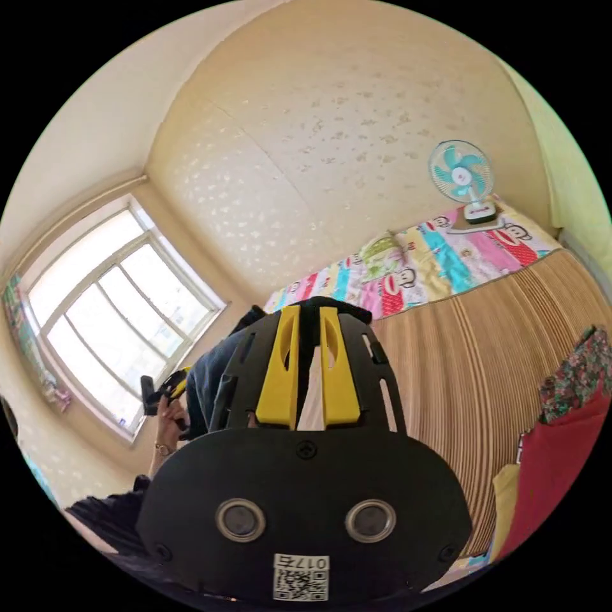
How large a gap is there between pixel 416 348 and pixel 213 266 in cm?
237.9

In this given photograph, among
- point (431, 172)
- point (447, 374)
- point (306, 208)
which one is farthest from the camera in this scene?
point (306, 208)

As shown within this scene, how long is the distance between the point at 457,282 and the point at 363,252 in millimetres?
764

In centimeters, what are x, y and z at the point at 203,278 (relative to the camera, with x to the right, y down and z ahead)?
(-129.0, -40.6, 200.2)

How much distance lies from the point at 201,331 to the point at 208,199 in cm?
149.8

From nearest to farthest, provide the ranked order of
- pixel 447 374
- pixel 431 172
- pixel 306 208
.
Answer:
1. pixel 447 374
2. pixel 431 172
3. pixel 306 208

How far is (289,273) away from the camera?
1.91 metres

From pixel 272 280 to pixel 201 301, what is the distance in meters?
1.03

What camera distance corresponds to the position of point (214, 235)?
6.213ft

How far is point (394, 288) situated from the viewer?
85.2cm

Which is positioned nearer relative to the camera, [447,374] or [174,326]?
[447,374]

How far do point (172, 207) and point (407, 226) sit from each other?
274.7cm

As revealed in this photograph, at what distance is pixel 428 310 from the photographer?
619 millimetres

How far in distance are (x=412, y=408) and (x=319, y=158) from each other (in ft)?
4.99

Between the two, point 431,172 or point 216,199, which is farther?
point 216,199

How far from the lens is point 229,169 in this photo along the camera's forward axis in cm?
126.8

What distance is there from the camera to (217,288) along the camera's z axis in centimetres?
211.9

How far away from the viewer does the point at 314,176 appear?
113.4 cm

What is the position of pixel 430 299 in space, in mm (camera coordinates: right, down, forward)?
(520, -49, 646)

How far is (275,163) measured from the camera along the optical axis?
44.76 inches

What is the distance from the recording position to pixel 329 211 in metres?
1.30

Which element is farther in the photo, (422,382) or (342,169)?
(342,169)

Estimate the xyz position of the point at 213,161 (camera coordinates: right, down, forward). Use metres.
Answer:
(-0.906, -1.455, 1.236)
